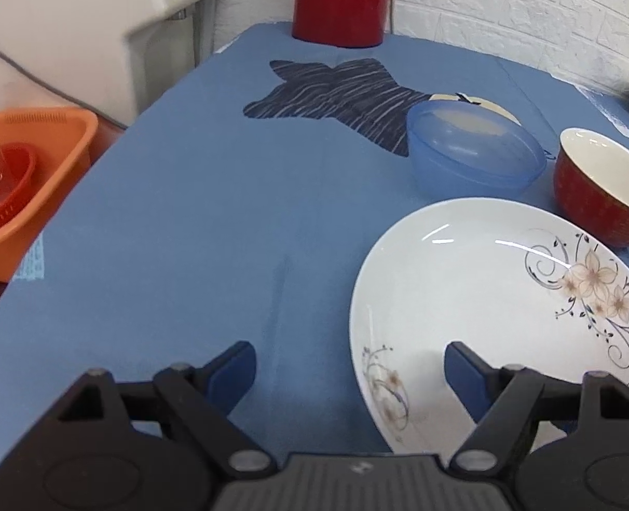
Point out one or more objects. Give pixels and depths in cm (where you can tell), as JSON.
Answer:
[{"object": "white floral plate", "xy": [483, 293], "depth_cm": 18.8}, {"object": "orange basket", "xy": [67, 141], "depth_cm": 48.2}, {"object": "white machine", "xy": [67, 13]}]

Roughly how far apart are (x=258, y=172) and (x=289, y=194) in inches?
1.30

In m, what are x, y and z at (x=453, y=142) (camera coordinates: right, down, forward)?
(0.114, -0.095, 0.299)

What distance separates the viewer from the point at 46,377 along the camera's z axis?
153 mm

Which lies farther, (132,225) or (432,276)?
(132,225)

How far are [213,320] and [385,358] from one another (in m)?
0.085

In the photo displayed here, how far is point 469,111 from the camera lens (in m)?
0.274

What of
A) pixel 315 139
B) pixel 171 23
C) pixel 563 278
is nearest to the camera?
pixel 563 278

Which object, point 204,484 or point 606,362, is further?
point 606,362

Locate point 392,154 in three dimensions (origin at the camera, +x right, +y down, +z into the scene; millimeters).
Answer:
(60, -79, 291)

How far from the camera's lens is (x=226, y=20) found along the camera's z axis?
583 millimetres

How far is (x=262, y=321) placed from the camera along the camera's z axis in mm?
186

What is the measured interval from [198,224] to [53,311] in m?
0.103

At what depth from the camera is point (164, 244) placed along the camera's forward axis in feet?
0.707

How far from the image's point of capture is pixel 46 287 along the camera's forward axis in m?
0.189

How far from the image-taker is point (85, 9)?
0.359 meters

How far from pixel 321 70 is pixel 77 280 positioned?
13.39 inches

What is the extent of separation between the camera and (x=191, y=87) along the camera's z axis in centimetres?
36.3
